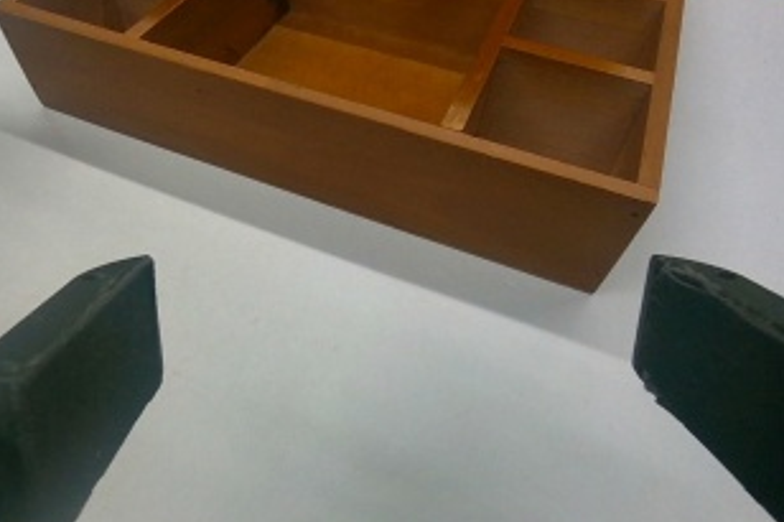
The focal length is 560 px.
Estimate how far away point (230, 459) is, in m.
0.17
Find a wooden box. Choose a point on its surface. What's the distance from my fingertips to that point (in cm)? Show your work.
Where the fingertips would meet: at (389, 278), depth ≈ 11.2 cm
Wooden box: at (426, 80), depth ≈ 27.5 cm
Forward = object depth − fingertip depth = 27.5 − 11.2 = 16.3 cm
Right of the fingertips ≈ 3.1 cm
Down from the fingertips ≈ -8.9 cm
Distance = √(forward² + right² + down²) = √(16.3² + 3.1² + (-8.9)²) = 18.8 cm
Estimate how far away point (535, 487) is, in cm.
16.1
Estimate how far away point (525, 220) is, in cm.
18.7
